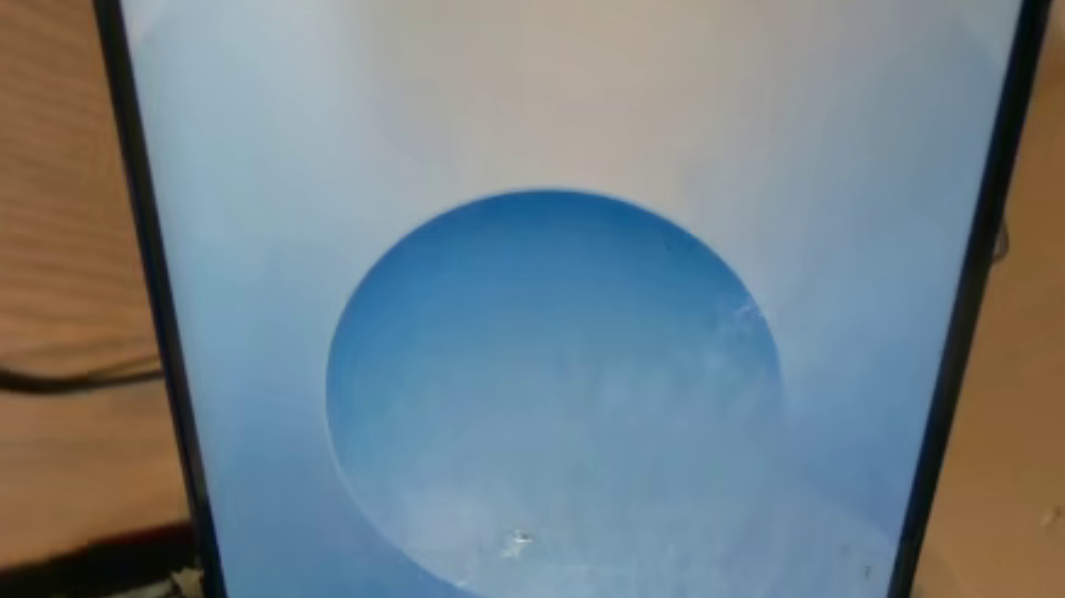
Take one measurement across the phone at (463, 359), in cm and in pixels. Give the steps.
Physical span ≈ 7.4 cm
Edge pixels: (166, 359), (964, 359)
Span in pixels = 964 − 166 = 798 px
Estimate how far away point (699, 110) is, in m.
0.063
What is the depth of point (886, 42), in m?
0.061
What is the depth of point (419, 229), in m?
0.067
